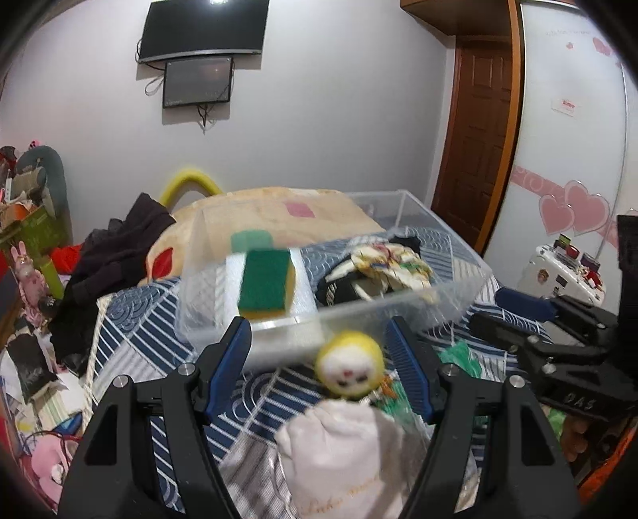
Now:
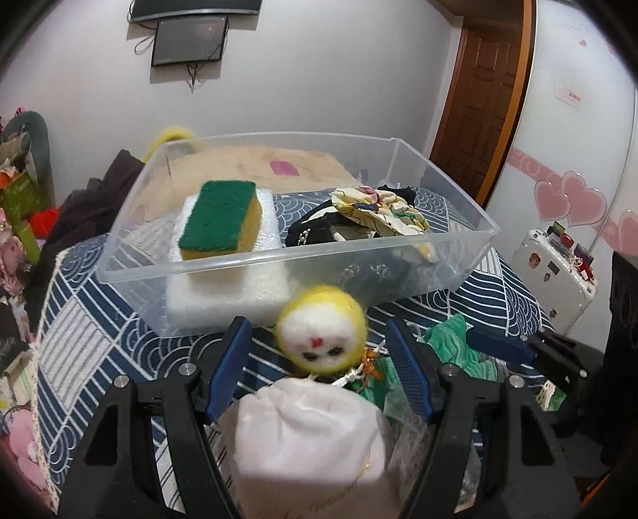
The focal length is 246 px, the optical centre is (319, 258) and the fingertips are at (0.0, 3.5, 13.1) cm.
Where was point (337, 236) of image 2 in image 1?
[358, 289]
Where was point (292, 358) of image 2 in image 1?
[329, 386]
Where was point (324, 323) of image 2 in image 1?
[352, 358]
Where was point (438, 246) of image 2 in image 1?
[440, 291]
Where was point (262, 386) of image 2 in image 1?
[306, 408]
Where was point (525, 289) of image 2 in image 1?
[525, 313]
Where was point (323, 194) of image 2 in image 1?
[341, 244]
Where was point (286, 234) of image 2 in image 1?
[315, 287]
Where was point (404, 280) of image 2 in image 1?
[413, 319]
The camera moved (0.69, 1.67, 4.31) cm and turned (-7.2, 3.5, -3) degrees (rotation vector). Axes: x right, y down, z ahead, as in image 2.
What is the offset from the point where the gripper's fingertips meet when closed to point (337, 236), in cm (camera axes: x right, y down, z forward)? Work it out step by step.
Match in image 1: (358, 289)
Lens distortion: too large to triangulate
Depth by eye: about 16.4 cm
Right of the camera = (x - centre x) * depth / focal length = (337 - 319) * 16.4 / 246 = 1.2 cm
Down from the camera = (y - centre y) * depth / focal length = (236 - 258) * 16.4 / 246 = -1.5 cm
Offset = (right, down, depth) - fingertips = (1.2, -1.5, 16.4) - (0.0, 3.5, 13.1) = (1.2, -5.0, 3.3) cm
Would the fingertips close on that exact spot? no
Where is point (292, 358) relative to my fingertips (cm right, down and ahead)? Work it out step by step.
Match in image 1: (329, 386)
Lens distortion: too large to triangulate
Depth by eye: about 12.0 cm
Right of the camera: about -1.4 cm
Down from the camera: about 5.2 cm
Offset = (right, down, depth) - fingertips = (-1.4, 5.2, 12.0) - (0.0, 3.5, 13.1) = (-1.4, 1.7, -1.1) cm
Would the fingertips close on that exact spot? maybe
